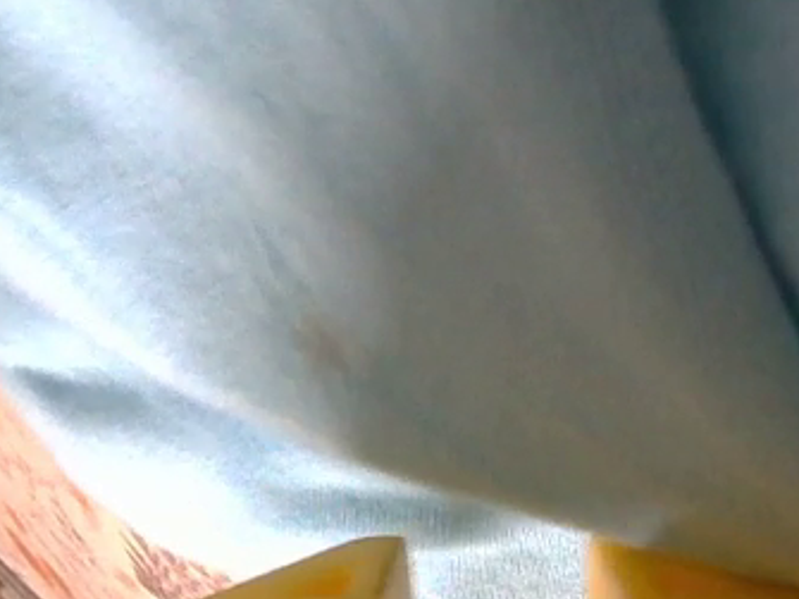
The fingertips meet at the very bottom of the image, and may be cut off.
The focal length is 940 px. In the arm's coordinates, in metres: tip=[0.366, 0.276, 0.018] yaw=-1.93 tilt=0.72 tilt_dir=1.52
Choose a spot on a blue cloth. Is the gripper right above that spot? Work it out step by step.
Blue cloth: pixel (447, 127)
Where the gripper would land: (566, 516)
Gap right in the picture ≈ -0.017 m
Gap up in the picture ≈ 0.040 m
Picture right, in the arm's axes = (cos(yaw), sin(yaw)) = (cos(-1.93), sin(-1.93)) = (-0.352, -0.936)
Picture up, in the arm's axes = (-sin(yaw), cos(yaw)) = (0.936, -0.352)
Move = gap right * picture right + gap up * picture up = -0.017 * (-0.352, -0.936) + 0.040 * (0.936, -0.352) = (0.043, 0.002) m
Target = tip + move = (0.366, 0.276) + (0.043, 0.002) = (0.409, 0.278) m
Length of the move = sqrt(0.043^2 + 0.002^2) = 0.043 m
Lined up (within 0.02 m)? 0.043 >= 0.02, so no
